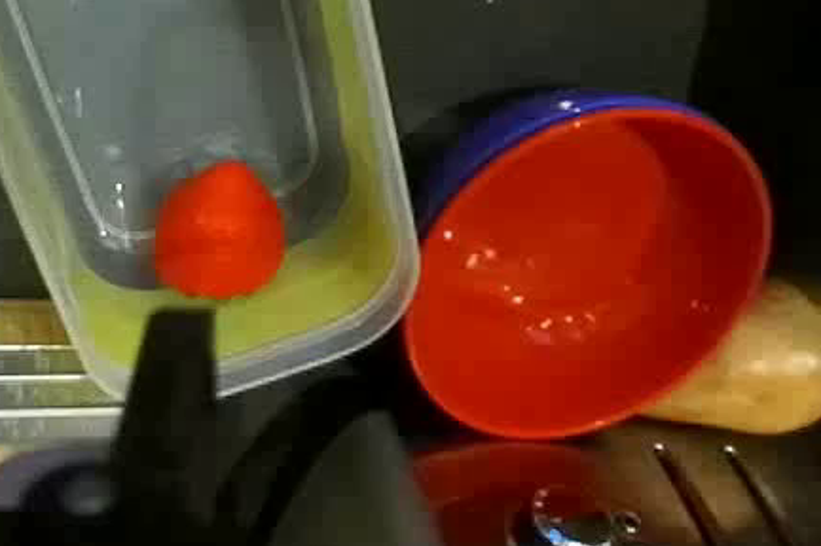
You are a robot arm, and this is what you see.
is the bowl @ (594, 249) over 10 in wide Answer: nope
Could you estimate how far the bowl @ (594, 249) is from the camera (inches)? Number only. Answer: 21
